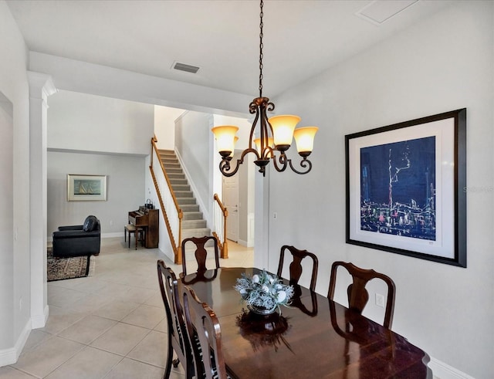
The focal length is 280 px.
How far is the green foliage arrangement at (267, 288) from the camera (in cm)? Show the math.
Opposite edges: (234, 288), (294, 288)
Real span ≈ 33.8 cm
Apparent span = 294 - 234 = 60 px
Depth = focal length * real span / apparent span = 280 * 33.8 / 60 = 157.7 cm
